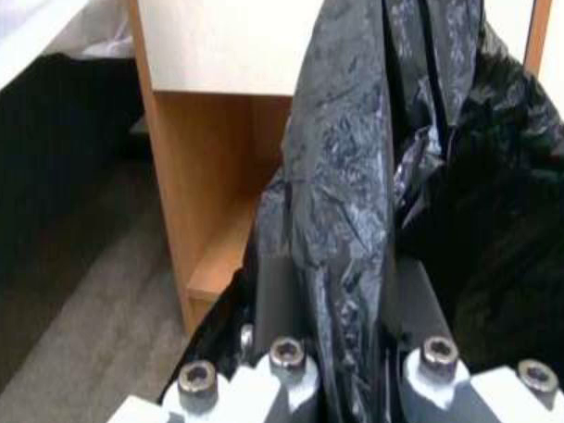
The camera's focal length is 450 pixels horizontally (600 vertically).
Prompt: please estimate depth for the point at (x=165, y=164)
Round it.
Response: 21 inches or so.

Prompt: Give me the range from the camera to the point at (x=34, y=368). Round it.
Response: 24 inches, roughly.

Prompt: camera to the point at (x=443, y=364) distance pls
Round it.
Response: Around 4 inches.

Prompt: How much distance separates the camera from the point at (x=221, y=105)? Round it.
Response: Roughly 26 inches from the viewpoint.

Prompt: Tell me how far into the scene the point at (x=41, y=151) sits, measured from the camera. Round it.
Response: 19 inches, roughly.

Prompt: Estimate the real-world distance between the point at (x=221, y=105) and the point at (x=253, y=143). Round it.
Response: Around 6 inches.

Prompt: What distance separates the point at (x=253, y=143) from the camera? Round it.
Response: Close to 32 inches.

